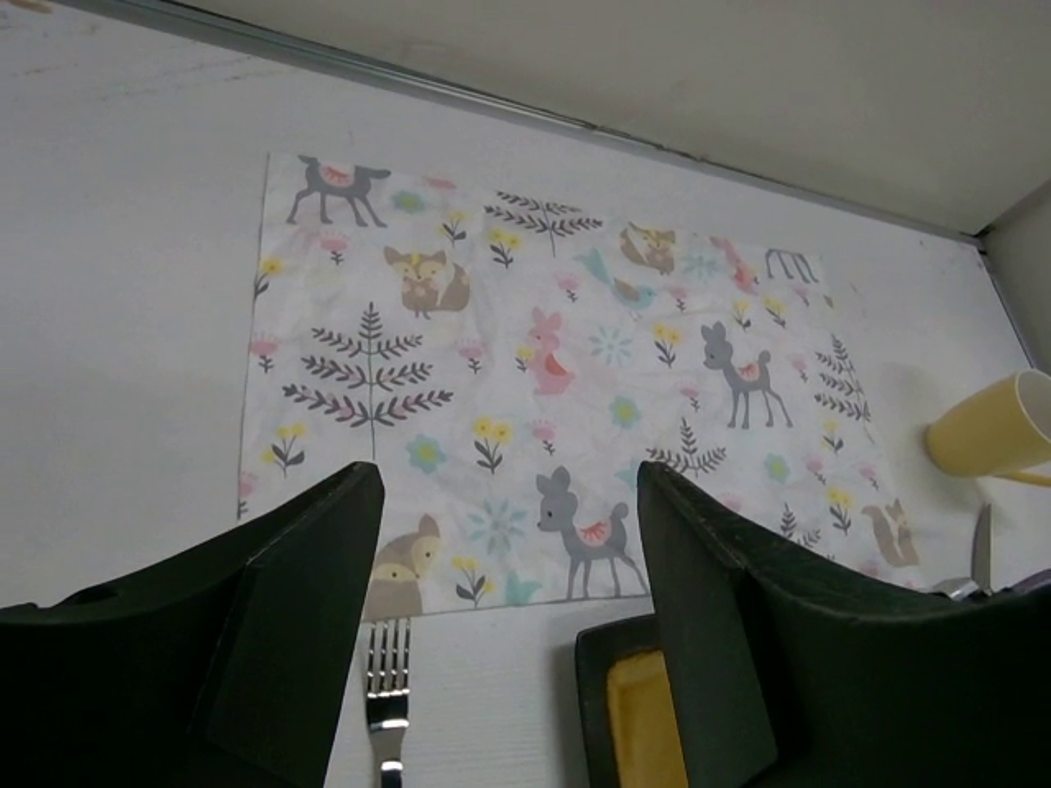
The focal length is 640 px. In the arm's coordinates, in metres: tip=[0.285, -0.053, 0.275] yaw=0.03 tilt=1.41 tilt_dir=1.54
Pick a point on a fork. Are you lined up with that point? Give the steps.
Fork: at (388, 641)
Where the gripper would land if it went straight down: (357, 643)
Gap right in the image ~ 0.017 m
Gap up in the image ~ 0.002 m
Image right, in the arm's axes = (cos(yaw), sin(yaw)) = (cos(0.03), sin(0.03)) = (1.000, 0.030)
Image up, in the arm's axes = (-sin(yaw), cos(yaw)) = (-0.030, 1.000)
Move = gap right * image right + gap up * image up = 0.017 * (1.000, 0.030) + 0.002 * (-0.030, 1.000) = (0.017, 0.003) m
Goal = tip + move = (0.285, -0.053) + (0.017, 0.003) = (0.302, -0.050) m
Length of the move = sqrt(0.017**2 + 0.003**2) = 0.017 m
Lined up (within 0.02 m)? 0.017 < 0.02, so yes
